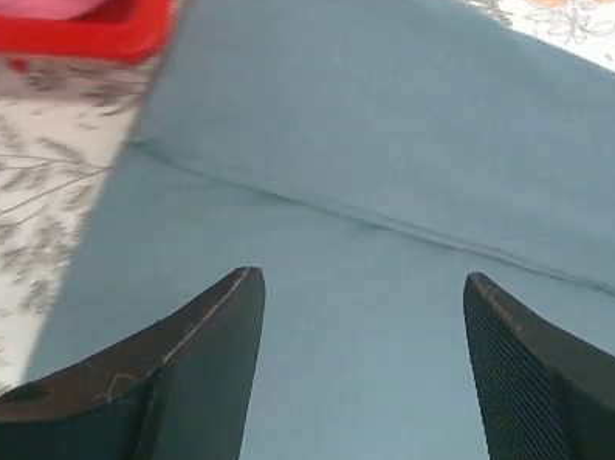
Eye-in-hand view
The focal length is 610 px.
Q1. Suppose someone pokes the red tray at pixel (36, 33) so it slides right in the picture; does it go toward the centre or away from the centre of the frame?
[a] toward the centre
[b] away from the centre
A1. a

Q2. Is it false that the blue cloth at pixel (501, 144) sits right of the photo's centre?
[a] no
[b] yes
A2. a

